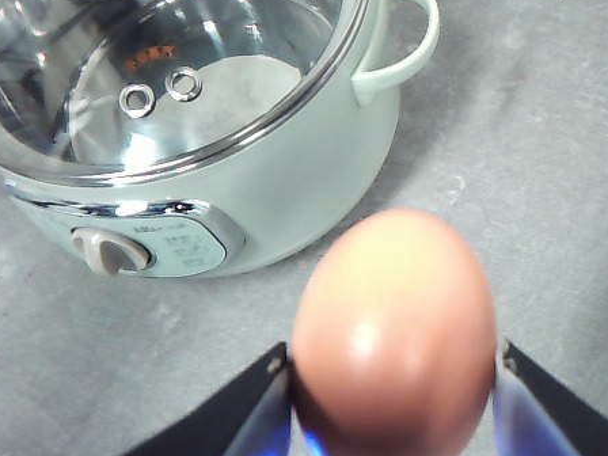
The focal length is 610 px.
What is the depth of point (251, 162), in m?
0.293
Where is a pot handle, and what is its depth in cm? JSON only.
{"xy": [369, 82], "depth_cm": 31.1}
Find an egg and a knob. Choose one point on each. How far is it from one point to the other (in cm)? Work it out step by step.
Egg: pixel (396, 330), depth ≈ 10.6 cm
Knob: pixel (109, 254), depth ≈ 31.7 cm
Difference across the image ≈ 14.7 cm
Depth difference = 31.7 − 10.6 = 21.1 cm
Total distance = √(difference across the image² + depth difference²) = √(14.7² + 21.1²) = 25.7 cm
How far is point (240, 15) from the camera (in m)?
0.434
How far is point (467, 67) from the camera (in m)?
0.457
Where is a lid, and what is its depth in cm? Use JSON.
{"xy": [54, 64], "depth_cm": 40.0}
